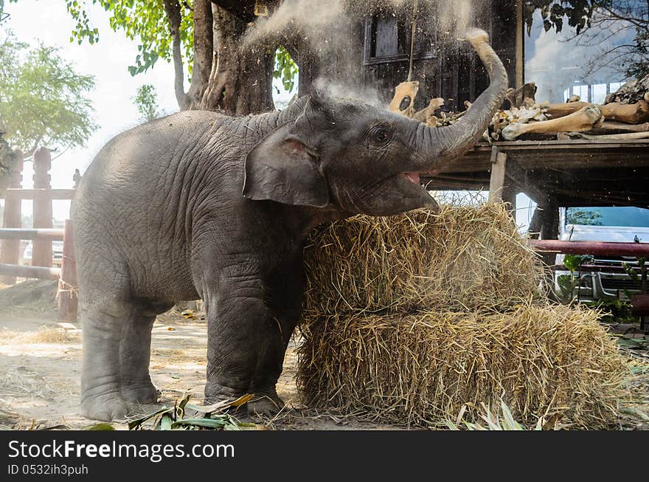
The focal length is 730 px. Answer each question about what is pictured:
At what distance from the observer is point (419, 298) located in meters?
4.39

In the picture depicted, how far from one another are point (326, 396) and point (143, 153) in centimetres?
193

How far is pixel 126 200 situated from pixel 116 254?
1.14ft

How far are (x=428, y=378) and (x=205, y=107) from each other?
6644 mm

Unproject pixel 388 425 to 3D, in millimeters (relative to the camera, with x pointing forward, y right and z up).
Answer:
(4273, 375, -1085)

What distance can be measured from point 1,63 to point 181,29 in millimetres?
15483

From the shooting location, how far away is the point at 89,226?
468 cm

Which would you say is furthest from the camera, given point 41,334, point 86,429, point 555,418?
point 41,334

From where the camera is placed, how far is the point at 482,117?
4.05 metres

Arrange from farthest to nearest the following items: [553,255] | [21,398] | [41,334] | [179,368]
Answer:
1. [553,255]
2. [41,334]
3. [179,368]
4. [21,398]

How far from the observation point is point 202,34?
10422 mm

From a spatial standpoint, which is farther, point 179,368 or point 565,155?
point 565,155

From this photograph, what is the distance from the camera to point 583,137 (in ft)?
28.6

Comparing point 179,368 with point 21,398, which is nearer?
point 21,398

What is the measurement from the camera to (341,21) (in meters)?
12.1

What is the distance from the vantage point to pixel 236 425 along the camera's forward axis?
3.59 metres

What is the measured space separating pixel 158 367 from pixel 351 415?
8.83 ft

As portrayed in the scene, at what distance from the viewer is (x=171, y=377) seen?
5.99 metres

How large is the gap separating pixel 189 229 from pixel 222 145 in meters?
0.55

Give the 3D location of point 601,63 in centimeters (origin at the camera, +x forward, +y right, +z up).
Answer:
(1120, 427, 274)

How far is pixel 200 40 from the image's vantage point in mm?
10438

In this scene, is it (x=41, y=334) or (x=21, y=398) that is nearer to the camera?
(x=21, y=398)

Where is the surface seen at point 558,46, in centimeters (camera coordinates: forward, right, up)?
(1164, 375, 312)
